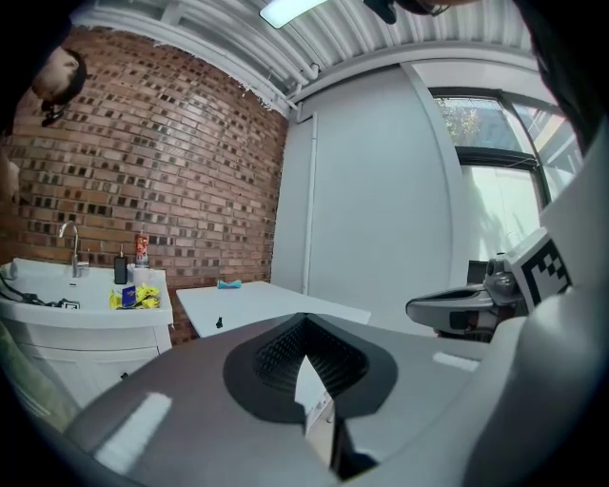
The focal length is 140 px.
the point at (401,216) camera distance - 0.70 meters.
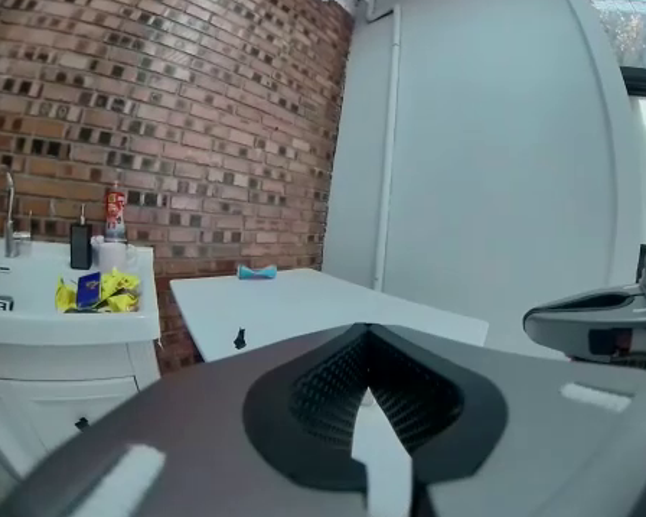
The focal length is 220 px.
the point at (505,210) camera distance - 0.57 meters.
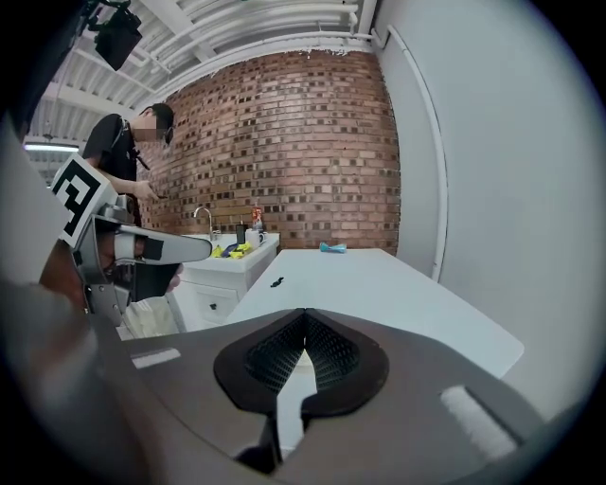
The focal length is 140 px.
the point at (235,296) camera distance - 0.55 meters.
